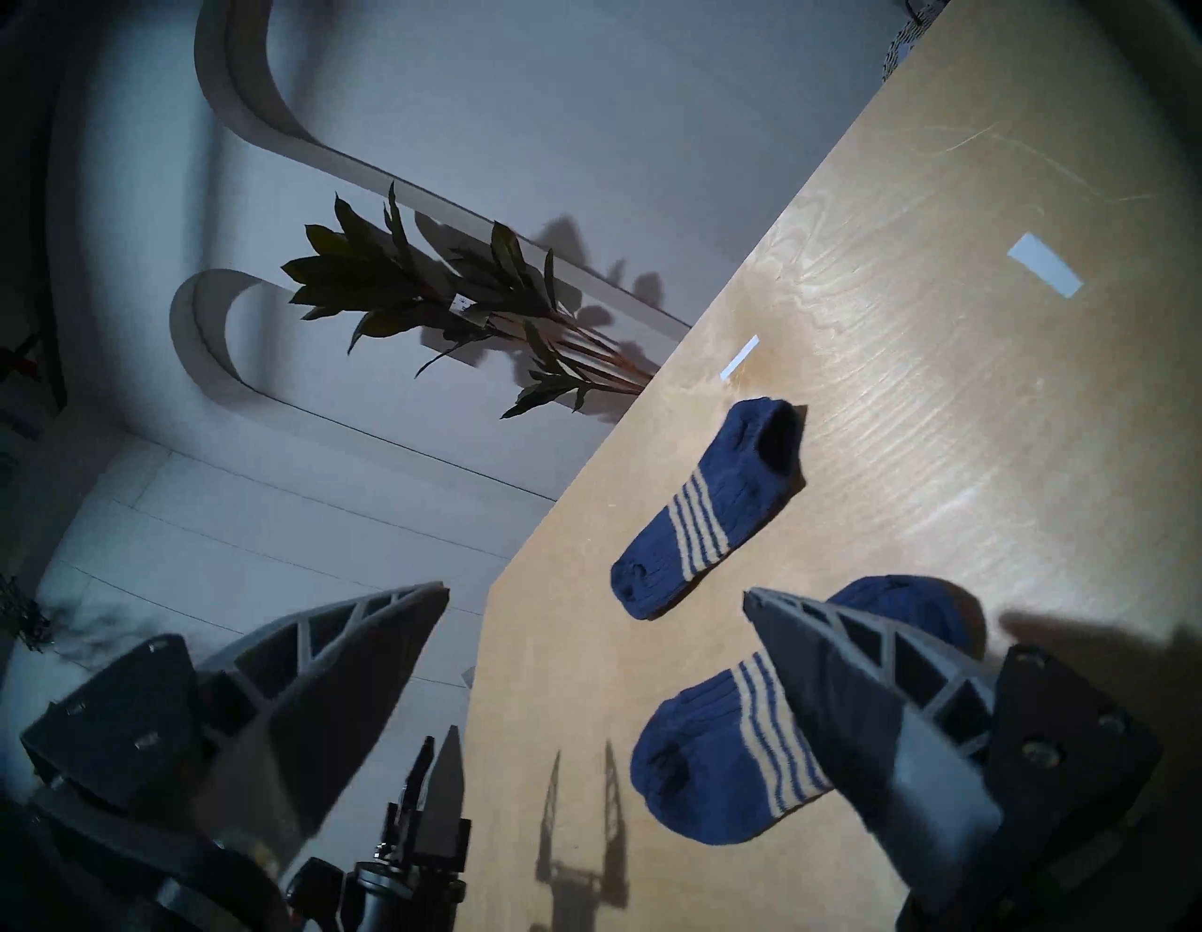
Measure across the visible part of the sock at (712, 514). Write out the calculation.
Actual span: about 18.7 cm
Endpoints: (635, 617), (793, 408)
Span in pixels = sqrt((793 - 635)^2 + (617 - 408)^2) = 262 px
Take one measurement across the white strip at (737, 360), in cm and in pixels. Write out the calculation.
Actual span: about 4.4 cm
Endpoints: (721, 379), (758, 336)
Span in pixels = sqrt((758 - 721)^2 + (379 - 336)^2) = 57 px
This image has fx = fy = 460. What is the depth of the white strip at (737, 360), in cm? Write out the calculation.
Depth = focal length * actual span / span in pixels = 460 * 4.4 / 57 = 35.5 cm
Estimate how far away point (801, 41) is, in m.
1.11
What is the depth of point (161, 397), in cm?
191.6
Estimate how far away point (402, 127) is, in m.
1.39
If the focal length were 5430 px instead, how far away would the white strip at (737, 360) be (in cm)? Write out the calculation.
Depth = focal length * actual span / span in pixels = 5430 * 4.4 / 57 = 419.2 cm
